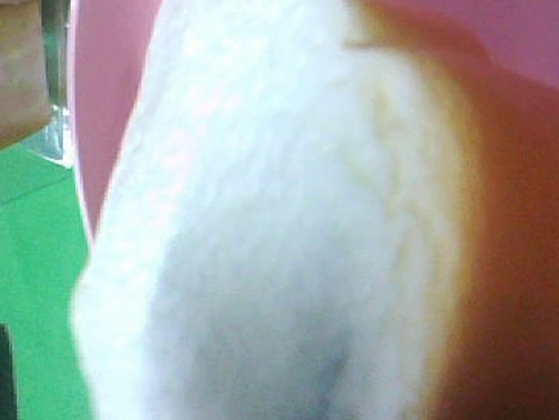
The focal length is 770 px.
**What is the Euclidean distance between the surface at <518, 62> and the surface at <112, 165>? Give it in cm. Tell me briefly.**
They're about 10.9 centimetres apart.

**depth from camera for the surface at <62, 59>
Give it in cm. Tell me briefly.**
I'd say 23.7 centimetres.

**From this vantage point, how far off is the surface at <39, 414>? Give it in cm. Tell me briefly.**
It's about 34.1 centimetres away.

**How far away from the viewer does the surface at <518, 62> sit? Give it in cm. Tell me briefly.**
Maybe 15.3 centimetres.

